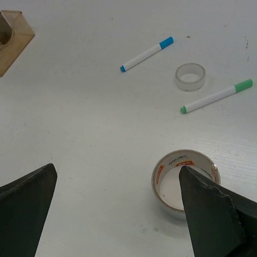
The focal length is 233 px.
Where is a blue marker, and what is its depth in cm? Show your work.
Position in the image: (145, 53)
Opposite edges: (120, 70), (173, 38)
Apparent size = sqrt((173 - 120)**2 + (70 - 38)**2) = 62 px
Real size ~ 12.4 cm
Depth = focal length * real size / apparent size = 233 * 12.4 / 62 = 46.6 cm
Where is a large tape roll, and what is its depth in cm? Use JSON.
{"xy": [186, 155], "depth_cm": 31.6}
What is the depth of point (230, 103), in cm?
37.2
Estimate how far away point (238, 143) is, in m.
0.338
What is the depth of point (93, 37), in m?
0.545
